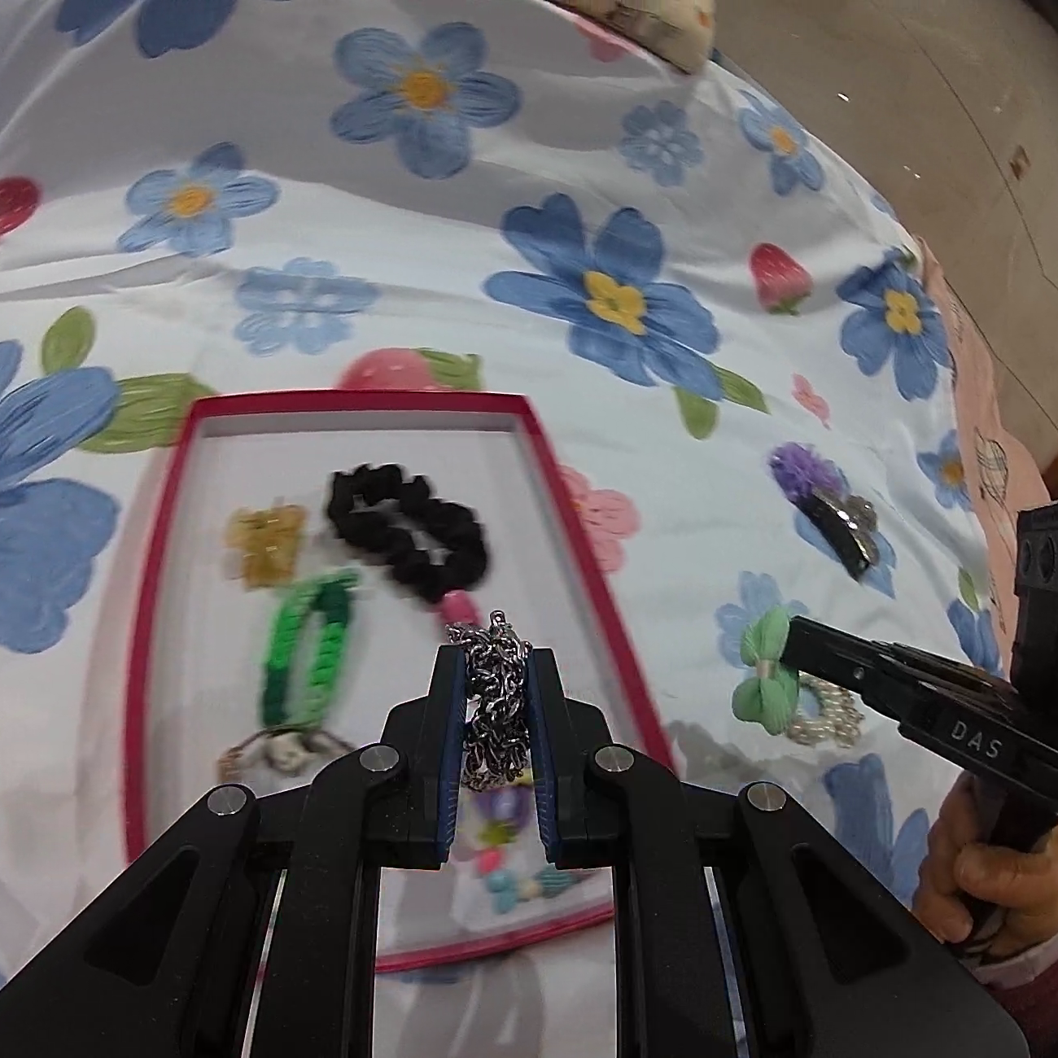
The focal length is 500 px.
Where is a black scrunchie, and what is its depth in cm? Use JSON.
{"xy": [408, 530], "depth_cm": 24.4}
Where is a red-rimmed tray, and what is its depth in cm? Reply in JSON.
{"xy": [557, 570], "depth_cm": 27.1}
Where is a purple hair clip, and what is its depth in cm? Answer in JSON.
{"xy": [805, 472], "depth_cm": 39.9}
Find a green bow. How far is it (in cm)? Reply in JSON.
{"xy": [762, 676], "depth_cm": 16.8}
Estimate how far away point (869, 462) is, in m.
0.559
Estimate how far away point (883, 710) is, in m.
0.138
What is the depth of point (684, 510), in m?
0.334
